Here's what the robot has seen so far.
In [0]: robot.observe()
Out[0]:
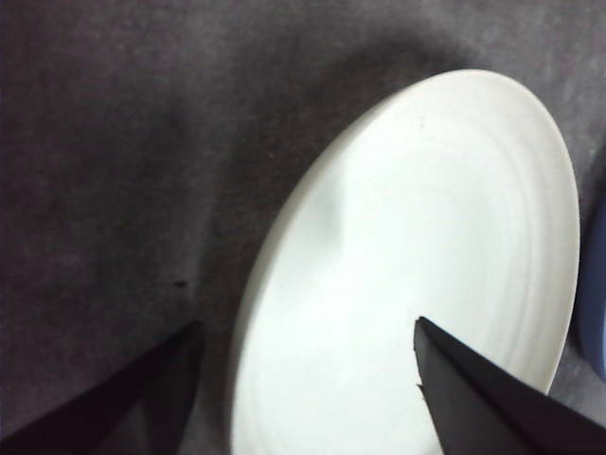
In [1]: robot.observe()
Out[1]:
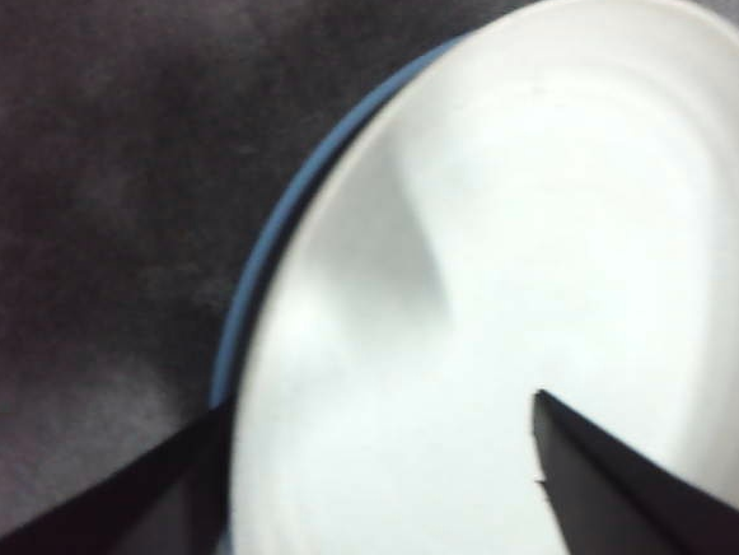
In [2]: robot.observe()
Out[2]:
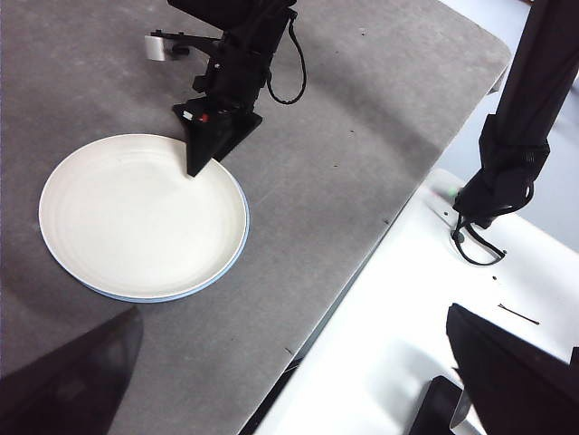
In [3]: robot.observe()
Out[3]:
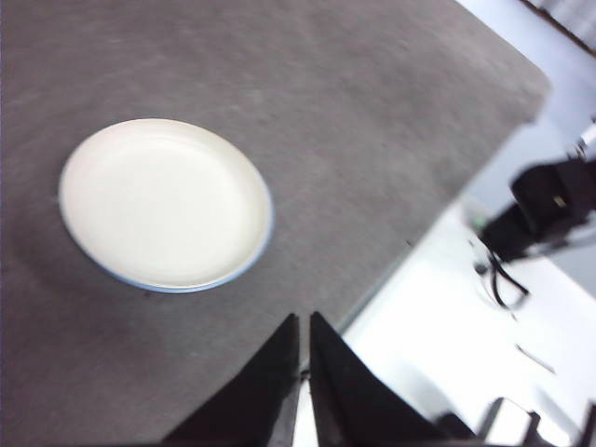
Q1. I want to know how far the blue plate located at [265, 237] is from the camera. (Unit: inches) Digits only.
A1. 18.6

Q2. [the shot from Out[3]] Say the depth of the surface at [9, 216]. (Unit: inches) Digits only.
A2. 16.0

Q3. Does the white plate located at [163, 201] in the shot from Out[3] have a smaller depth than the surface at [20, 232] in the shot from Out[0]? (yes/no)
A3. no

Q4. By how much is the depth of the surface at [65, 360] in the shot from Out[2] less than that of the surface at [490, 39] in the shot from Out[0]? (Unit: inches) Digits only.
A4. 4.4

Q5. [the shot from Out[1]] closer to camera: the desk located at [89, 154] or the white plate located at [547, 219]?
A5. desk

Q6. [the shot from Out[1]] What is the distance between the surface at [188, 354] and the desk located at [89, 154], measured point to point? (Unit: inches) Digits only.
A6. 2.1

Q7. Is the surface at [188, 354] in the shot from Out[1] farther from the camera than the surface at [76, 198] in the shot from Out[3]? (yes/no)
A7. no

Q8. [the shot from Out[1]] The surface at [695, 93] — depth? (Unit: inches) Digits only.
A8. 6.8

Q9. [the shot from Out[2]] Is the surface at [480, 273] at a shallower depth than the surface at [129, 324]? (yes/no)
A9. no

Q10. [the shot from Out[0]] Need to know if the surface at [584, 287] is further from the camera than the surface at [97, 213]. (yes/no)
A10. yes

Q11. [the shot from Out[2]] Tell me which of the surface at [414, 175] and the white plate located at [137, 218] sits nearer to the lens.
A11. white plate located at [137, 218]

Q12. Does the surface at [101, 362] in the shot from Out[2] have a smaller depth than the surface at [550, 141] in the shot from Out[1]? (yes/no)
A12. yes

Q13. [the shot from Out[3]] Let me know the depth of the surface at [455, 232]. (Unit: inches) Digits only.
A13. 22.9

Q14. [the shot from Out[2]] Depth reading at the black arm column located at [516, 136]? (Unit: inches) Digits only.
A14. 18.5

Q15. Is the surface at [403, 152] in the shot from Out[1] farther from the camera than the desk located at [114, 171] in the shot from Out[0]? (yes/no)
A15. yes

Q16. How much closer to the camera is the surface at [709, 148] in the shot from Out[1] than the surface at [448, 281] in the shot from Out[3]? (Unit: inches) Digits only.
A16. 13.9

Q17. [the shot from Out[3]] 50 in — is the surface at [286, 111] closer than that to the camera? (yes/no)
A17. yes

